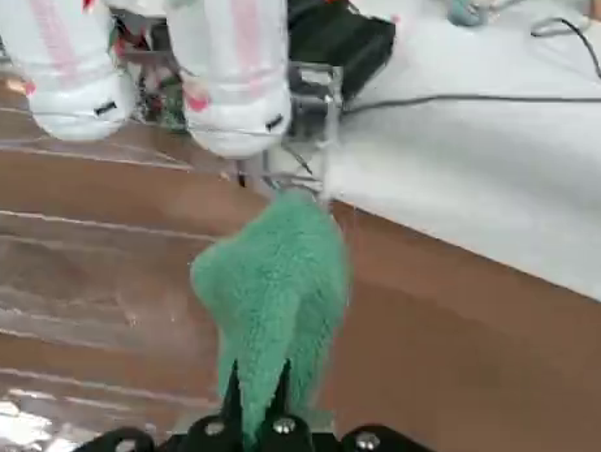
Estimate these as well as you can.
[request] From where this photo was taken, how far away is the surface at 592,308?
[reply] 0.460 meters
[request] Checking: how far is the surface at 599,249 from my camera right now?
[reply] 0.501 meters
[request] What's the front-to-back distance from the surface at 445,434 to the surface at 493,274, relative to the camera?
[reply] 0.095 meters
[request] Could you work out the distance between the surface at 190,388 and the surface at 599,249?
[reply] 0.409 meters
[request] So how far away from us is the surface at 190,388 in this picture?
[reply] 0.404 meters
